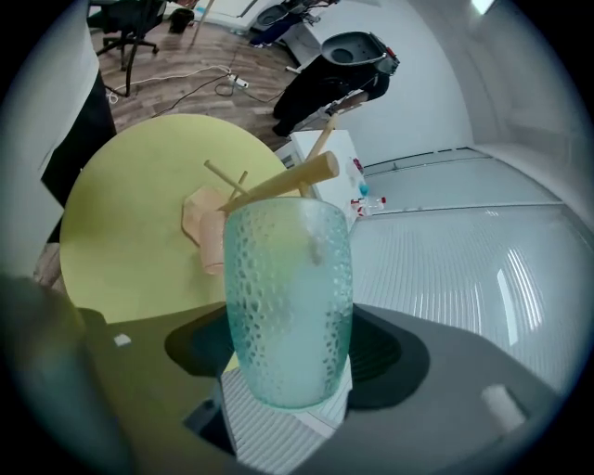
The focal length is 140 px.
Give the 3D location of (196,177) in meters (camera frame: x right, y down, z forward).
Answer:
(-0.253, -0.145, 0.307)

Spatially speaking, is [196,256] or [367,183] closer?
[196,256]

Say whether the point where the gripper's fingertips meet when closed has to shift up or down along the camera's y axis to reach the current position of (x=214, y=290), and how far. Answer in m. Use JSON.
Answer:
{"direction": "down", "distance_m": 0.106}

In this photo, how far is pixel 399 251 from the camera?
0.578m

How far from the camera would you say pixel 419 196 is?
2.681 ft

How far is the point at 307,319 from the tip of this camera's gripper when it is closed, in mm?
52

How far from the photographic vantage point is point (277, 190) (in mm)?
137

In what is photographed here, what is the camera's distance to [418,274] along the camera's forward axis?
0.440m

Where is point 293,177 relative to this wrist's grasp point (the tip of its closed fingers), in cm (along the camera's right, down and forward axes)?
(0.7, -10.1, 1.0)

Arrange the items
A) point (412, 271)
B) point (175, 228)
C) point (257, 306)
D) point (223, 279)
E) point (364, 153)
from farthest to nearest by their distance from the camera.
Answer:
point (364, 153) > point (412, 271) > point (223, 279) > point (175, 228) > point (257, 306)

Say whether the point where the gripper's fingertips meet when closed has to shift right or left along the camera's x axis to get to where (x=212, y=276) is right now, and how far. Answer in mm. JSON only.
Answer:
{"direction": "left", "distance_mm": 213}

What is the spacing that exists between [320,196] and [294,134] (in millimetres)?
294

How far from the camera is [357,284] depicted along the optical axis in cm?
55.9

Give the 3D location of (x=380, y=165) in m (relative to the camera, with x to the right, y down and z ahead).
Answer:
(1.505, -1.165, 2.035)

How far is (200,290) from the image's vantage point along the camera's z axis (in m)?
0.313

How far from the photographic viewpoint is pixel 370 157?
2.279m

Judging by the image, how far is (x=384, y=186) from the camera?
1.213 metres

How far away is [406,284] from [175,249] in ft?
2.487

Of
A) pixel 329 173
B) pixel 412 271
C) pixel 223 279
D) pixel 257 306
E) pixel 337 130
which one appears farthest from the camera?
pixel 337 130

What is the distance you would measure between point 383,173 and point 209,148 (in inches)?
76.49

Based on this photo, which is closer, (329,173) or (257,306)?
(257,306)

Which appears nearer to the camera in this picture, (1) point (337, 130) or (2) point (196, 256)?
(2) point (196, 256)

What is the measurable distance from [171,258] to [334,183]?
76.3 centimetres

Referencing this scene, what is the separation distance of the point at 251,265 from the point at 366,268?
0.672 metres

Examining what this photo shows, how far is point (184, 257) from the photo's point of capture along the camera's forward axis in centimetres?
28.9

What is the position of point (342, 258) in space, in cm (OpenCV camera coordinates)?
(2.5, 1.3, 7.0)

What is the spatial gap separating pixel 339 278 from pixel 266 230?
43 millimetres
